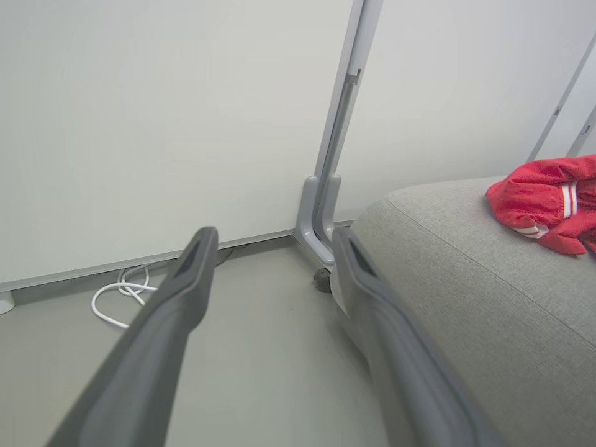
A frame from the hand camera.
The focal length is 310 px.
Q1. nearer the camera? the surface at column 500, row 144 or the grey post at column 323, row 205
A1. the grey post at column 323, row 205

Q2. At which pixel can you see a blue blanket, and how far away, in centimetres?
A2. no blue blanket in view

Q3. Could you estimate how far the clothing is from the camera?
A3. 40.7 cm

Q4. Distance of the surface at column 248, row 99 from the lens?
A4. 59.6 cm

